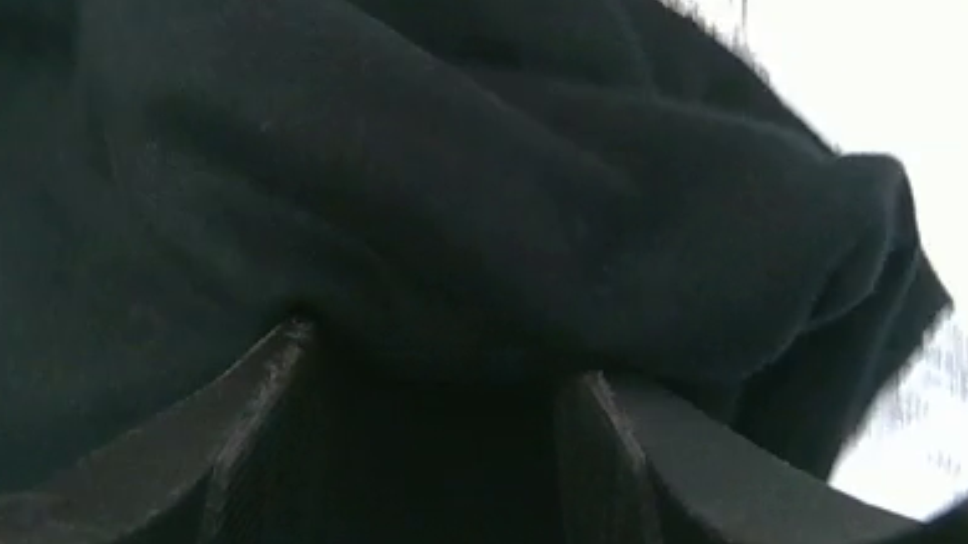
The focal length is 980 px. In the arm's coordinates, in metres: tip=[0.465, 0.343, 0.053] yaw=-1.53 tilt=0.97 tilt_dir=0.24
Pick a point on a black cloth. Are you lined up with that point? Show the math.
Black cloth: at (222, 93)
Spot straight below the gripper: (436, 327)
Offset right in the picture ≈ -0.031 m
Offset up in the picture ≈ 0.035 m
Picture right, in the arm's axes = (cos(yaw), sin(yaw)) = (cos(-1.53), sin(-1.53)) = (0.041, -0.999)
Picture up, in the arm's axes = (-sin(yaw), cos(yaw)) = (0.999, 0.041)
Move = offset right × picture right + offset up × picture up = -0.031 × (0.041, -0.999) + 0.035 × (0.999, 0.041) = (0.034, 0.032) m
Target = tip + move = (0.465, 0.343) + (0.034, 0.032) = (0.499, 0.375) m
Distance to move = √(0.034² + 0.032²) = 0.047 m
Lined up (within 0.02 m)? 0.047 ≥ 0.02, so no
